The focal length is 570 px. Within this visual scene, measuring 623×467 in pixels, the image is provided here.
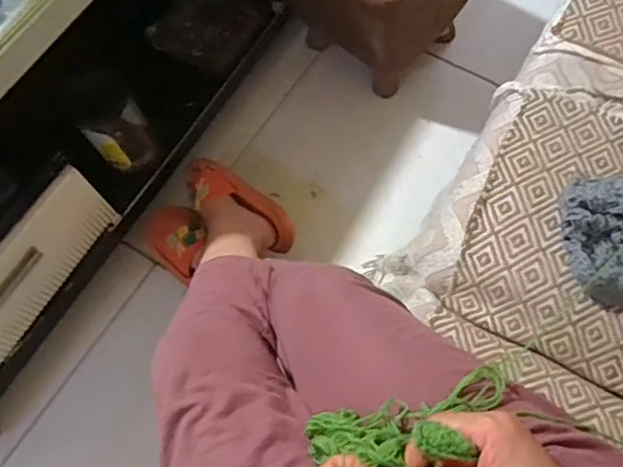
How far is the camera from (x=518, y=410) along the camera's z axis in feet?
1.381

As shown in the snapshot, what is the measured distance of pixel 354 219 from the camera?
92.5 centimetres

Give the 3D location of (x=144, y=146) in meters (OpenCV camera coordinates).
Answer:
(-0.262, -0.139, 0.916)

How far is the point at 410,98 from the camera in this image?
1002mm

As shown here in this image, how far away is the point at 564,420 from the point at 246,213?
54.0 centimetres

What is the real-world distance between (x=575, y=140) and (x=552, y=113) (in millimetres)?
35

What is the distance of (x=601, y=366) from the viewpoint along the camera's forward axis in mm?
485

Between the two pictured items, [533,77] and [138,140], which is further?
[138,140]

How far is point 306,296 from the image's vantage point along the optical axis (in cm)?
52.6

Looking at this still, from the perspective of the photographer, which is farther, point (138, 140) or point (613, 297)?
point (138, 140)

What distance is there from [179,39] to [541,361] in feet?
2.483

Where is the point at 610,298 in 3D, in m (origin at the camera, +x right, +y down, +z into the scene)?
(0.262, 0.057, 0.481)

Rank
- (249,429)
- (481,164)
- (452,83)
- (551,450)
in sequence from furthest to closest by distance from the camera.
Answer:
(452,83) → (481,164) → (249,429) → (551,450)

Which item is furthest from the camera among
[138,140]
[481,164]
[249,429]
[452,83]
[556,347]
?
[452,83]

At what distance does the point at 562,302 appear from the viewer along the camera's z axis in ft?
1.614

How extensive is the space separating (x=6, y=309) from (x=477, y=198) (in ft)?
1.961

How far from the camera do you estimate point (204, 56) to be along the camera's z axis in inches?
38.16

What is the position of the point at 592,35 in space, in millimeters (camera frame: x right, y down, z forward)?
(294, -207, 566)

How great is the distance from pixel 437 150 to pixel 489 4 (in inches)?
13.05

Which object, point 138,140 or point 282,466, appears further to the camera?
point 138,140

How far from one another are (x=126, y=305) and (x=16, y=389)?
18.7cm

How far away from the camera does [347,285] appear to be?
508 mm

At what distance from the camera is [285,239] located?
843mm
